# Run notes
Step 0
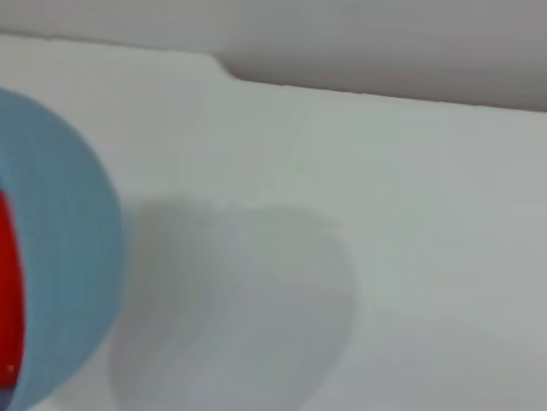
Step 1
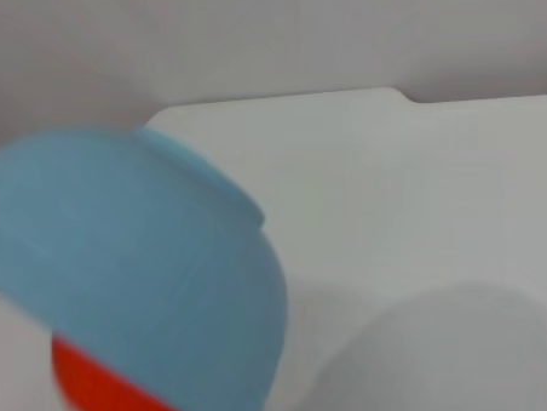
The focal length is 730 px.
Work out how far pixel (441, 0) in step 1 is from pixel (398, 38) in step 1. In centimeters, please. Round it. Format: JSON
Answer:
{"value_cm": 6}
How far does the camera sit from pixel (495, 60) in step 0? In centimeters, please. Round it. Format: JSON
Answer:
{"value_cm": 47}
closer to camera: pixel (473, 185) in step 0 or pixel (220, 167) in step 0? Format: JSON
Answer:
{"value": "pixel (473, 185) in step 0"}
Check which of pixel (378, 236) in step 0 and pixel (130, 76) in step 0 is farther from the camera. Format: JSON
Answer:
{"value": "pixel (130, 76) in step 0"}
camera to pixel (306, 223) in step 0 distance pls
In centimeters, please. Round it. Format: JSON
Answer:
{"value_cm": 47}
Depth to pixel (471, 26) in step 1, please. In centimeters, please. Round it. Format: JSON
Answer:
{"value_cm": 52}
